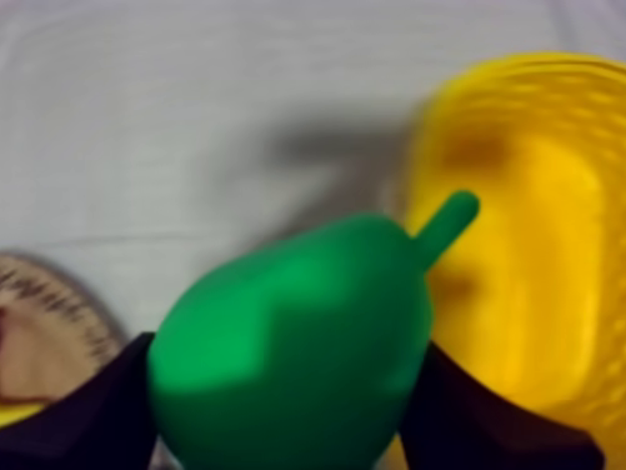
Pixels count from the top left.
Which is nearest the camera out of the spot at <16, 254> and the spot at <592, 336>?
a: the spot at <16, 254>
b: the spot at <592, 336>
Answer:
b
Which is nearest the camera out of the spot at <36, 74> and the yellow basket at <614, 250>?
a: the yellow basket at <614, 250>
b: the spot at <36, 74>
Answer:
a
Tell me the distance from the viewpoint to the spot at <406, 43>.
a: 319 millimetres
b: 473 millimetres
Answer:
a
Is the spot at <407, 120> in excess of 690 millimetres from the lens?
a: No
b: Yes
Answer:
a
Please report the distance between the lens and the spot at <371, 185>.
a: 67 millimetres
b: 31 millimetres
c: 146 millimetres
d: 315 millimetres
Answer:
d
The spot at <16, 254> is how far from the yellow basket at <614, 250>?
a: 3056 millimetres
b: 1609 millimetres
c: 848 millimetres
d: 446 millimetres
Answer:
d
